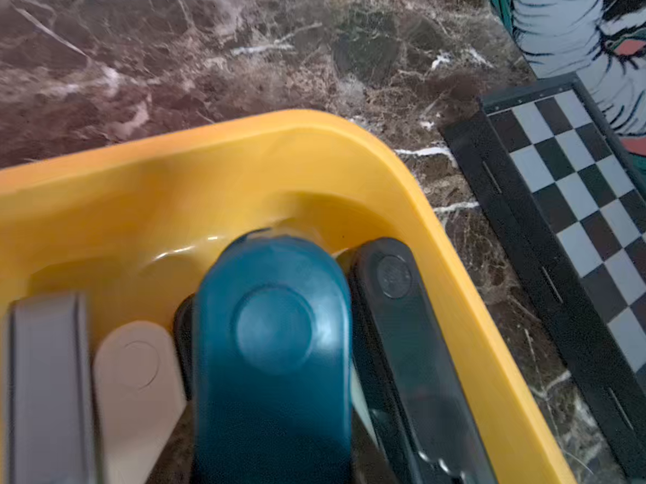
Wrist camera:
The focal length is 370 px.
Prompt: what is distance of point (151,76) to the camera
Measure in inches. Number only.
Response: 7.9

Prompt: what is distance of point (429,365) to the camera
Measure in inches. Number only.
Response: 6.0

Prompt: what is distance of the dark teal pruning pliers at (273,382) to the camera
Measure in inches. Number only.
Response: 2.8

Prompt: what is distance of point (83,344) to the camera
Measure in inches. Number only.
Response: 5.0

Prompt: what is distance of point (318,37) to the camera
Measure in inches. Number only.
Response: 10.7

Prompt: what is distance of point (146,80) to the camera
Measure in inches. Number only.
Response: 7.9

